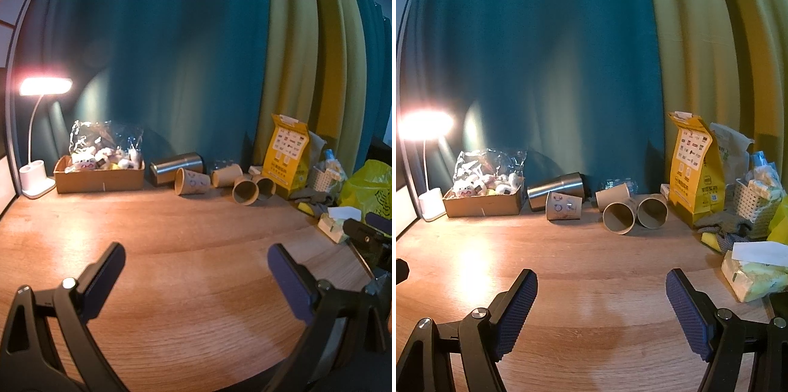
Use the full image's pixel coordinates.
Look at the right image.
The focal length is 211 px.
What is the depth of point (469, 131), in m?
0.514
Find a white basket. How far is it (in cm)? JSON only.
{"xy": [756, 203], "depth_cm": 35.7}
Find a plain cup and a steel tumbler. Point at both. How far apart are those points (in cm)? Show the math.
Plain cup: pixel (613, 195), depth ≈ 52.7 cm
Steel tumbler: pixel (555, 189), depth ≈ 54.1 cm
Difference across the image ≈ 15.1 cm
Depth difference = 54.1 − 52.7 = 1.4 cm
Straight-line distance = √(difference across the image² + depth difference²) = √(15.1² + 1.4²) = 15.2 cm
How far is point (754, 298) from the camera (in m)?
0.256
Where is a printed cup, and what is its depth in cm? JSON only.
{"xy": [564, 206], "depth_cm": 49.2}
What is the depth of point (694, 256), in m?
0.377
